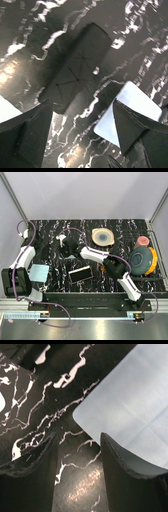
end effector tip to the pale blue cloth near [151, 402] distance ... 9.5 cm.
